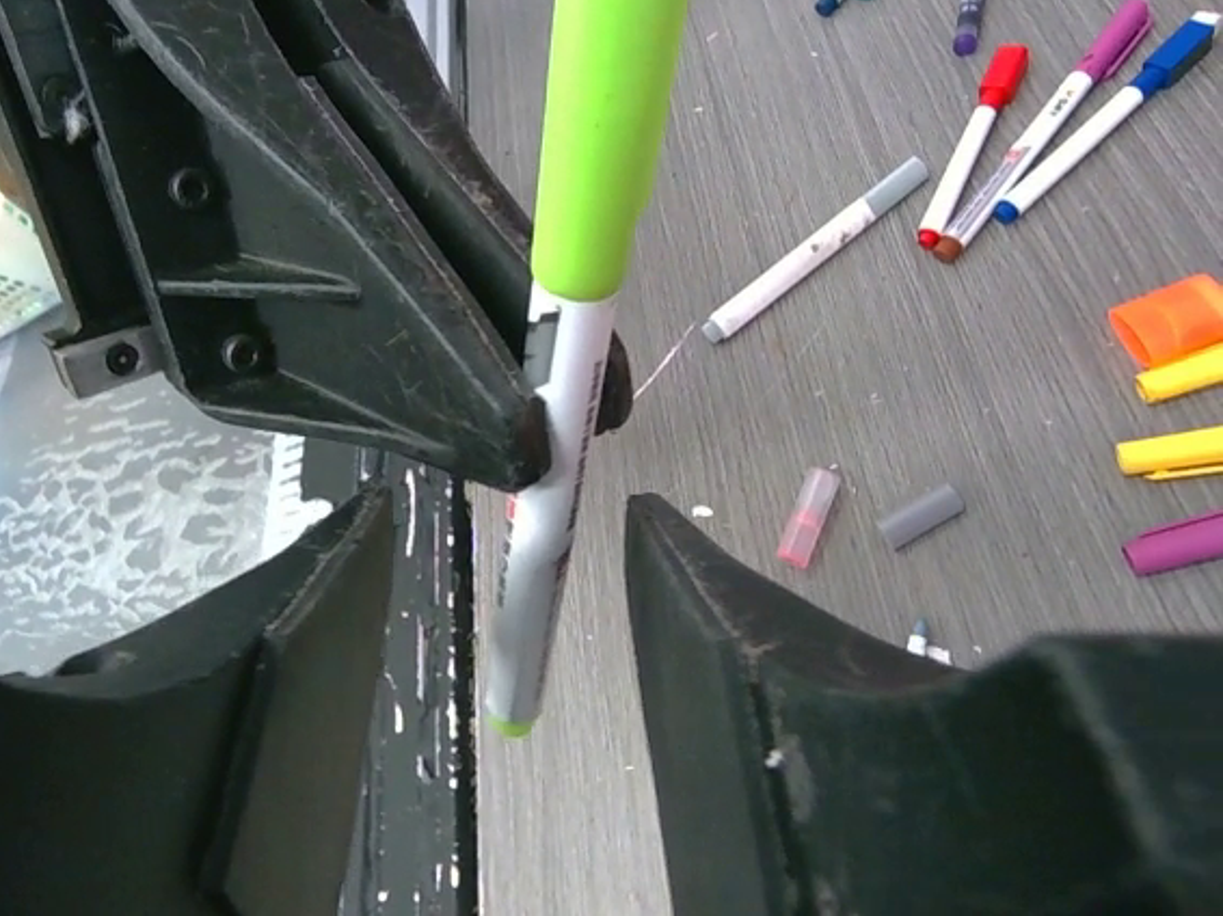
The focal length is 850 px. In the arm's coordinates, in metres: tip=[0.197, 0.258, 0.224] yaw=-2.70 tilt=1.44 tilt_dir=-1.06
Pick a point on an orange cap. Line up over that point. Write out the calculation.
Orange cap: pixel (1172, 320)
Where the gripper would land: (507, 508)
Offset right in the picture: about 0.163 m
Offset up in the picture: about 0.118 m
Picture right, in the arm's axes = (cos(yaw), sin(yaw)) = (cos(-2.70), sin(-2.70)) = (-0.904, -0.427)
Picture up, in the arm's axes = (-sin(yaw), cos(yaw)) = (0.427, -0.904)
Move = offset right * picture right + offset up * picture up = 0.163 * (-0.904, -0.427) + 0.118 * (0.427, -0.904) = (-0.097, -0.176) m
Target = tip + move = (0.197, 0.258) + (-0.097, -0.176) = (0.100, 0.082) m
Length of the move = sqrt((-0.097)^2 + (-0.176)^2) = 0.201 m
Already lined up (within 0.02 m)? 0.201 >= 0.02, so no
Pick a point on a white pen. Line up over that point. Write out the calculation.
White pen: pixel (845, 225)
Where the gripper would land: (507, 508)
Offset right in the picture: about 0.069 m
Offset up in the picture: about 0.209 m
Picture right, in the arm's axes = (cos(yaw), sin(yaw)) = (cos(-2.70), sin(-2.70)) = (-0.904, -0.427)
Picture up, in the arm's axes = (-sin(yaw), cos(yaw)) = (0.427, -0.904)
Move = offset right * picture right + offset up * picture up = 0.069 * (-0.904, -0.427) + 0.209 * (0.427, -0.904) = (0.027, -0.218) m
Target = tip + move = (0.197, 0.258) + (0.027, -0.218) = (0.224, 0.040) m
Length of the move = sqrt(0.027^2 + (-0.218)^2) = 0.220 m
Already lined up (within 0.02 m)? 0.220 >= 0.02, so no
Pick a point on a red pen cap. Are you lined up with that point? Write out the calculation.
Red pen cap: pixel (1010, 63)
Where the gripper would land: (507, 508)
Offset right in the picture: about 0.152 m
Offset up in the picture: about 0.265 m
Picture right, in the arm's axes = (cos(yaw), sin(yaw)) = (cos(-2.70), sin(-2.70)) = (-0.904, -0.427)
Picture up, in the arm's axes = (-sin(yaw), cos(yaw)) = (0.427, -0.904)
Move = offset right * picture right + offset up * picture up = 0.152 * (-0.904, -0.427) + 0.265 * (0.427, -0.904) = (-0.024, -0.304) m
Target = tip + move = (0.197, 0.258) + (-0.024, -0.304) = (0.173, -0.046) m
Length of the move = sqrt((-0.024)^2 + (-0.304)^2) = 0.305 m
Lined up (within 0.02 m)? 0.305 >= 0.02, so no
